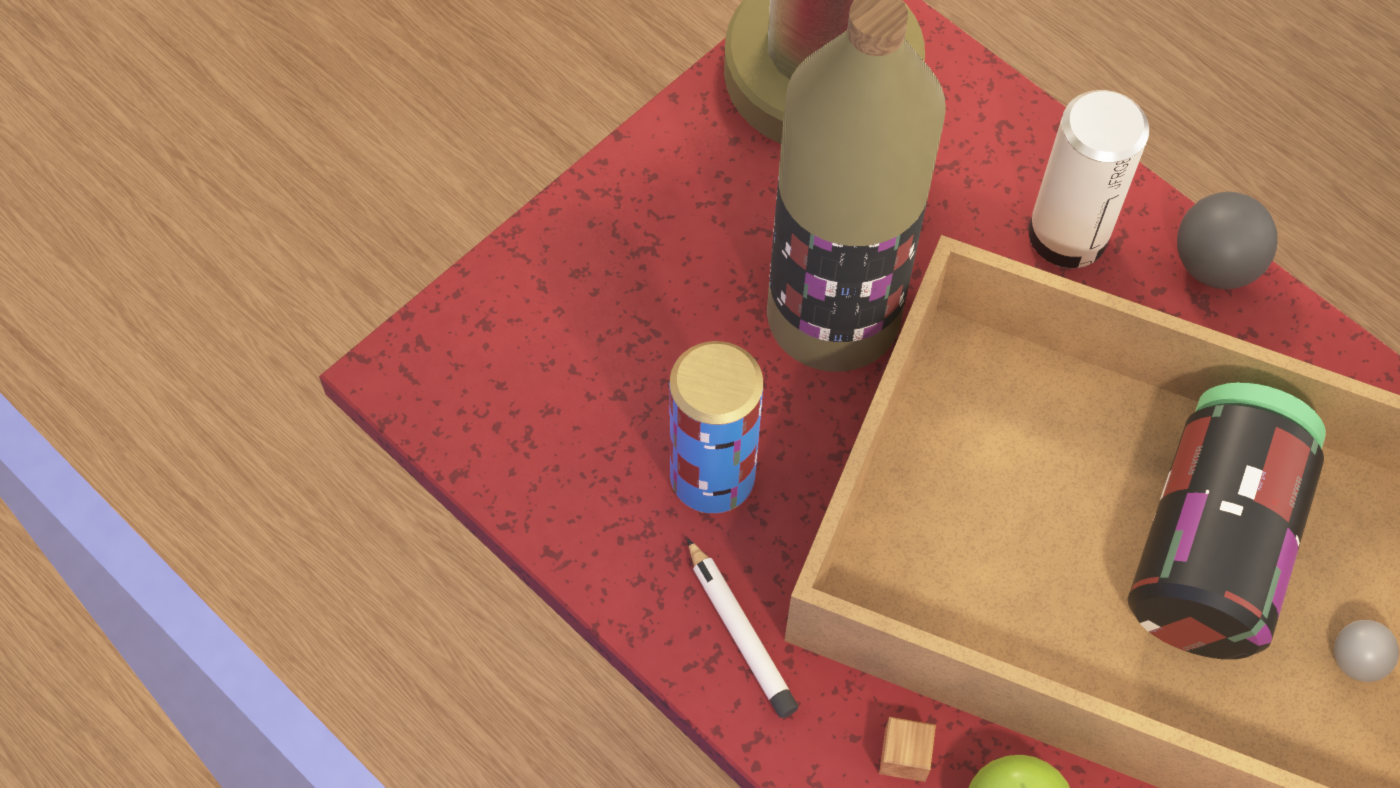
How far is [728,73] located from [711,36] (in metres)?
1.179

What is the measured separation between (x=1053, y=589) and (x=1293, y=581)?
0.148 meters

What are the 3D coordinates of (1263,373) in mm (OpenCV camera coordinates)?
(344, -13, 1181)

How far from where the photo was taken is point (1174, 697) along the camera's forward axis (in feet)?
3.765

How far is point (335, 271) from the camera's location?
231.4 cm

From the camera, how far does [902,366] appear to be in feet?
3.822

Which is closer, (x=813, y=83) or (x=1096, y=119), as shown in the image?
(x=813, y=83)

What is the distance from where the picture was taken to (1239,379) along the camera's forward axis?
47.12 inches

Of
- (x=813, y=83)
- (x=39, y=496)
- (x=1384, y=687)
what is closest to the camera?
(x=39, y=496)

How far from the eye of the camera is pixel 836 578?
3.870 feet

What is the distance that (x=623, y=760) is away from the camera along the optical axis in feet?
6.714

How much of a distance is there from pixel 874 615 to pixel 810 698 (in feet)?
0.279

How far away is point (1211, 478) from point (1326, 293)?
1.284 metres

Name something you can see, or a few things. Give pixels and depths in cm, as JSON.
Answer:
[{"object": "block", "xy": [907, 749], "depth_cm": 110.7}, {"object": "bottle", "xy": [852, 190], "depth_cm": 105.9}]

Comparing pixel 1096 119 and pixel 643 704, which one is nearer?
pixel 1096 119

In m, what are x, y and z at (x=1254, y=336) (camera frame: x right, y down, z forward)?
(0.362, -0.038, 1.263)

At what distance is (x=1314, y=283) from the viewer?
7.620 ft

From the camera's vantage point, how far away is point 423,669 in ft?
6.855
